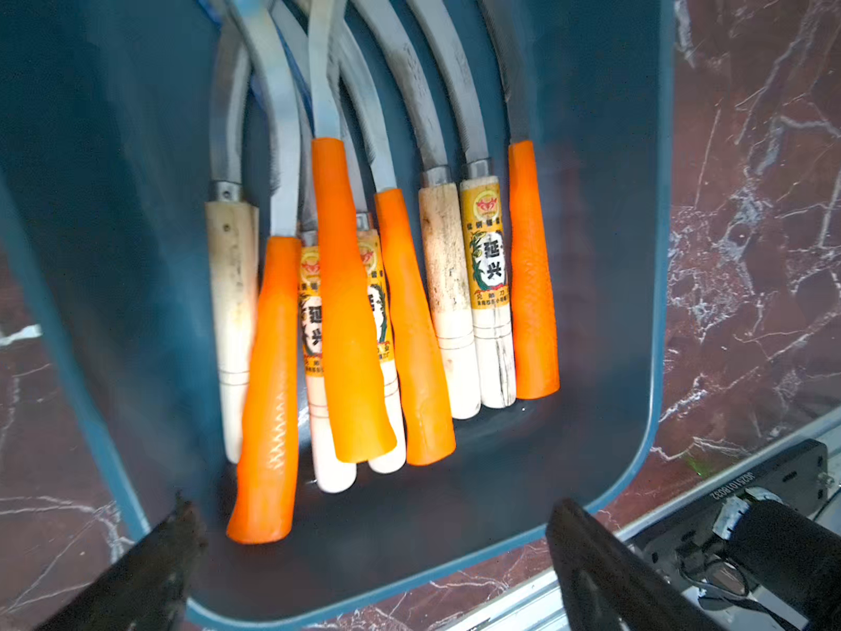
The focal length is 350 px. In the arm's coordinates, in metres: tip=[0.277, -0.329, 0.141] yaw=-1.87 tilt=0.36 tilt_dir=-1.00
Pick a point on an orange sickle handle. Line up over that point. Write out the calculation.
Orange sickle handle: pixel (536, 353)
Going straight down, the gripper lands at: (338, 393)
Gap right in the picture ≈ 0.127 m
Gap up in the picture ≈ 0.002 m
Picture right, in the arm's axes = (cos(yaw), sin(yaw)) = (cos(-1.87), sin(-1.87)) = (-0.295, -0.956)
Picture up, in the arm's axes = (-sin(yaw), cos(yaw)) = (0.956, -0.295)
Move = gap right × picture right + gap up × picture up = 0.127 × (-0.295, -0.956) + 0.002 × (0.956, -0.295) = (-0.036, -0.122) m
Goal = tip + move = (0.277, -0.329) + (-0.036, -0.122) = (0.241, -0.451) m
Length of the move = √((-0.036)² + (-0.122)²) = 0.127 m
Lined up already (within 0.02 m)? 0.127 ≥ 0.02, so no
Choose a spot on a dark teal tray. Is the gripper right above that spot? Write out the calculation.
Dark teal tray: pixel (73, 84)
Going straight down, the gripper lands at: (338, 393)
Gap right in the picture ≈ -0.102 m
Gap up in the picture ≈ 0.126 m
Picture right, in the arm's axes = (cos(yaw), sin(yaw)) = (cos(-1.87), sin(-1.87)) = (-0.295, -0.956)
Picture up, in the arm's axes = (-sin(yaw), cos(yaw)) = (0.956, -0.295)
Move = gap right × picture right + gap up × picture up = -0.102 × (-0.295, -0.956) + 0.126 × (0.956, -0.295) = (0.151, 0.060) m
Goal = tip + move = (0.277, -0.329) + (0.151, 0.060) = (0.428, -0.269) m
Length of the move = √(0.151² + 0.060²) = 0.162 m
Lined up (within 0.02 m)? 0.162 ≥ 0.02, so no
